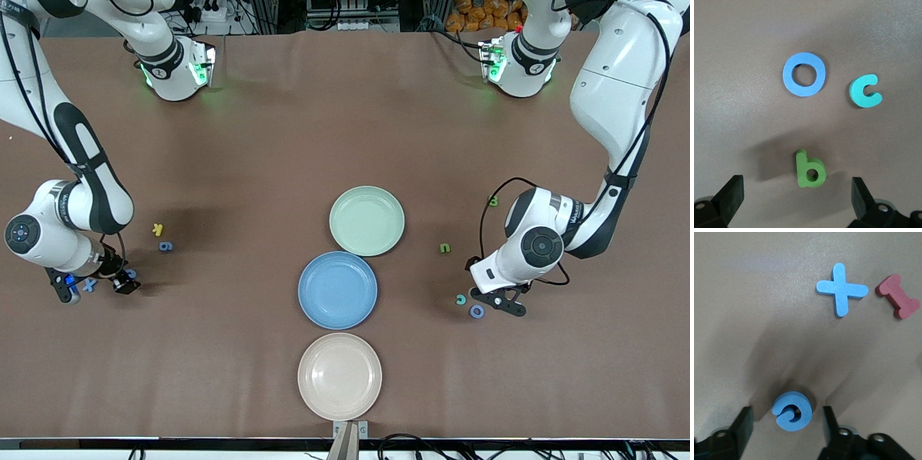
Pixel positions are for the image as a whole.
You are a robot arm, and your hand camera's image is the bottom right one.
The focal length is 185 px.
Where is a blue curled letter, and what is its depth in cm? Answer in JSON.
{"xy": [792, 410], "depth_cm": 15.2}
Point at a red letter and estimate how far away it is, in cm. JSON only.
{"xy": [897, 296], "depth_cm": 13.3}
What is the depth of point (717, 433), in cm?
11.2
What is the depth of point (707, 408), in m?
0.154
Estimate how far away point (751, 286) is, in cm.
13.9
